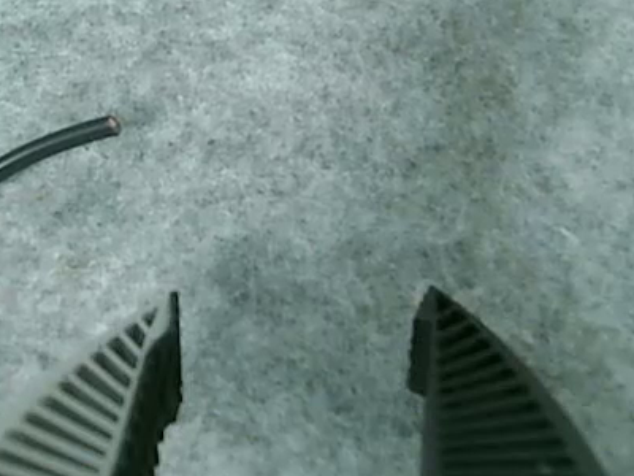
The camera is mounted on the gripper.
please estimate depth for point x=222, y=370
In inches, please.
Answer:
5.5 inches
checking depth order, point x=62, y=468 or point x=588, y=154 nearer the camera?
Answer:
point x=62, y=468
Find the distance between point x=335, y=433 and the camera. In inches, please.
Answer:
5.5 inches
If I'm looking through this camera, how far away is point x=587, y=2 in inches?
Answer:
6.1 inches
How far is point x=29, y=30 from where the picture was taken in inches?
Answer:
5.5 inches
i need the depth for point x=114, y=270
In inches, please.
Answer:
5.4 inches
